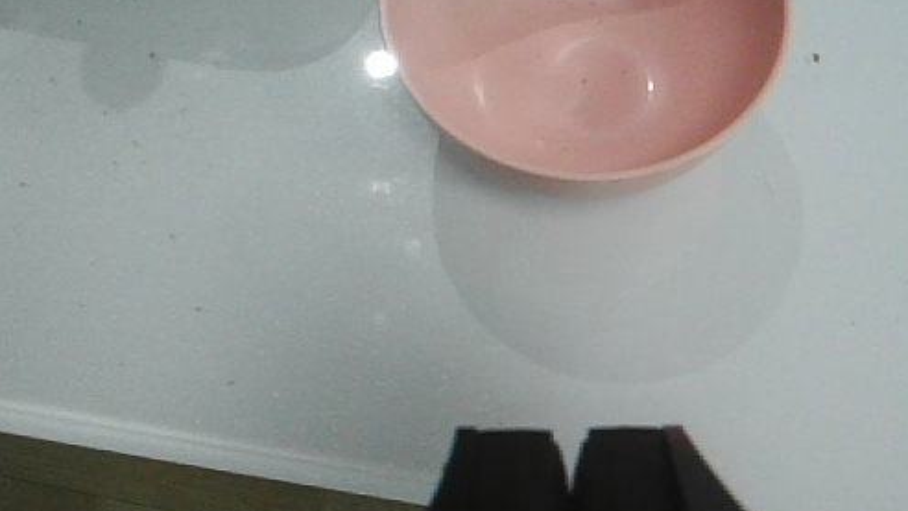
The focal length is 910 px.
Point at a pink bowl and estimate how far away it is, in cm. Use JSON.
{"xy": [585, 0], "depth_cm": 35.6}
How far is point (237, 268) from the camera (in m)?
0.322
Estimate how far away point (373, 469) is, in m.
0.299
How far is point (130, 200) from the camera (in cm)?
33.0
